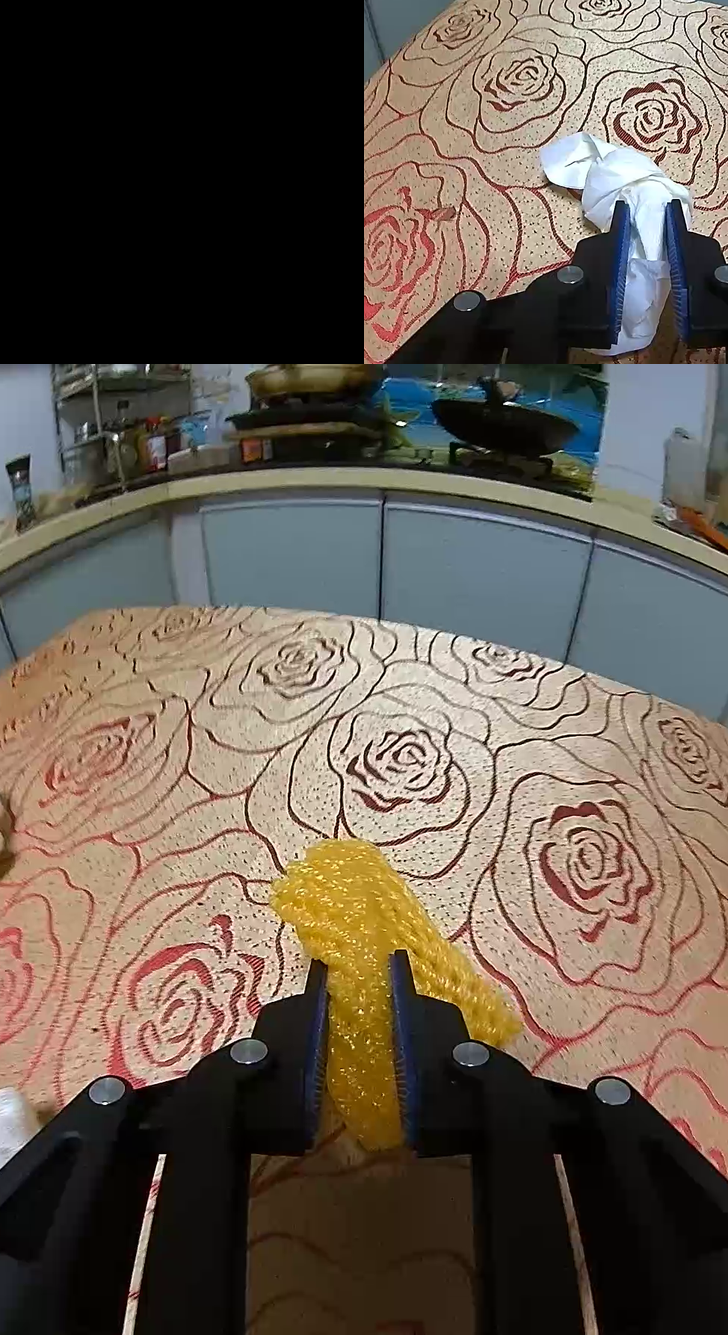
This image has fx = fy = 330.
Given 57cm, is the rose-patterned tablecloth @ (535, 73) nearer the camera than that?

Yes.

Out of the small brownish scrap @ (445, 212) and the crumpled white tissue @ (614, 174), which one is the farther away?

I think the small brownish scrap.

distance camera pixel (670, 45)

24.6cm.

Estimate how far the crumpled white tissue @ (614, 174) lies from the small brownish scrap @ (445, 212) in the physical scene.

9.0cm or so.

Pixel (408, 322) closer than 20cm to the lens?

Yes.

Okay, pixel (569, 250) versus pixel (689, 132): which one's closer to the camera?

Pixel (569, 250) is in front.

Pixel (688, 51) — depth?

Approximately 23.9cm.

